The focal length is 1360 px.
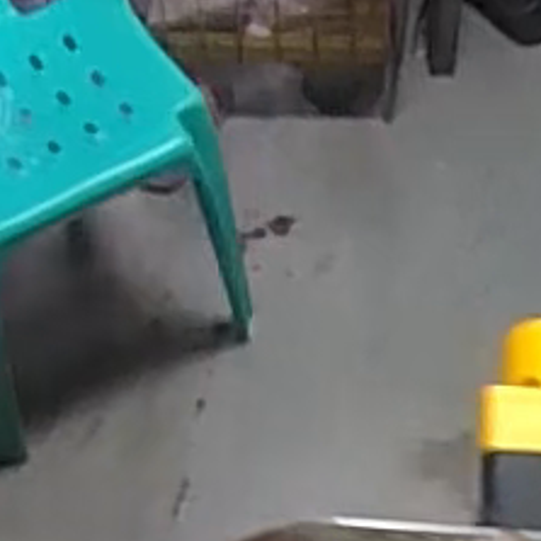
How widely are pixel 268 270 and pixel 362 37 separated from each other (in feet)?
1.278

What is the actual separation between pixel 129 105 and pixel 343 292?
0.508 m

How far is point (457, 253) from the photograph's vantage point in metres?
2.046

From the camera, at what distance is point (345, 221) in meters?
2.093

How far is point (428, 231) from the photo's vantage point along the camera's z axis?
2.071m

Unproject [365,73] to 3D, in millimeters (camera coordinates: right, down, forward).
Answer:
(148, -308, 2140)

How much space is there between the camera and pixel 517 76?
2277 millimetres

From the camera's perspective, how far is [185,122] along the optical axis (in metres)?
1.636

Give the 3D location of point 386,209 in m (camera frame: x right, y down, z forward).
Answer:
(0.178, -0.093, 2.085)

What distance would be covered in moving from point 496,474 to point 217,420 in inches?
55.98

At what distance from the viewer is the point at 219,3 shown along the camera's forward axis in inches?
88.29

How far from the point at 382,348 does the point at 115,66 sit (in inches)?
22.89

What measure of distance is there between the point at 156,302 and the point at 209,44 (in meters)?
0.423

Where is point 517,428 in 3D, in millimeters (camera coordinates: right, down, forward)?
(97, 62, 536)

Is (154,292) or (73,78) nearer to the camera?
(73,78)

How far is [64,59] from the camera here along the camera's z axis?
175.8cm

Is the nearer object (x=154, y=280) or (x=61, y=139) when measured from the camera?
(x=61, y=139)

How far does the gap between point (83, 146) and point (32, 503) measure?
19.06 inches

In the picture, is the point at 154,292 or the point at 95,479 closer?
the point at 95,479

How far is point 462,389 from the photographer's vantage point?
194.1cm

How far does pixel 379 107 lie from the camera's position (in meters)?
2.173
